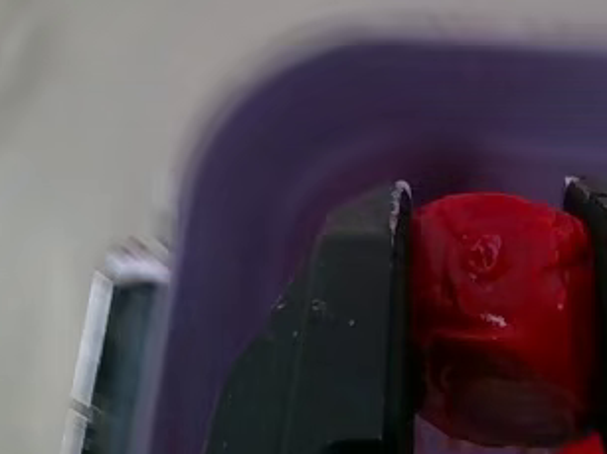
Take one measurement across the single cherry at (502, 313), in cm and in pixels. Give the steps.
True size ≈ 2.7 cm
Endpoints: (502, 194), (502, 447)
Size in pixels = 447 - 194 = 253 px
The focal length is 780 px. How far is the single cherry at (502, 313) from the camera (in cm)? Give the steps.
Depth = focal length × true size / size in pixels = 780 × 2.7 / 253 = 8.3 cm
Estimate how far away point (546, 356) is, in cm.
7.7
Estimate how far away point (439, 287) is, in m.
0.081
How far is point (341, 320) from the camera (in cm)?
6.7
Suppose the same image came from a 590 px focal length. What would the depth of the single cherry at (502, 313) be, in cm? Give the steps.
Depth = focal length × true size / size in pixels = 590 × 2.7 / 253 = 6.3 cm
